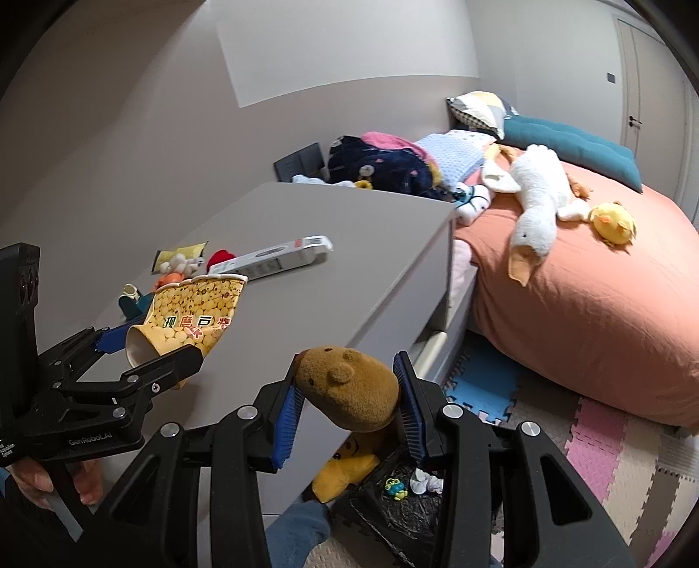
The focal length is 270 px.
The spot at 190,262 and the spot at 452,368 differ in depth, and the closer of them is the spot at 190,262.
The camera is separated from the spot at 282,293 by 306 millimeters.
The spot at 411,110 is at a depth of 1045 millimeters.
From the viewpoint of this photo, the spot at 274,379 is 227 millimeters away.
Looking through the camera, the spot at 389,517 is about 600 millimeters away.
The spot at 463,296 sits 663 millimeters from the camera.
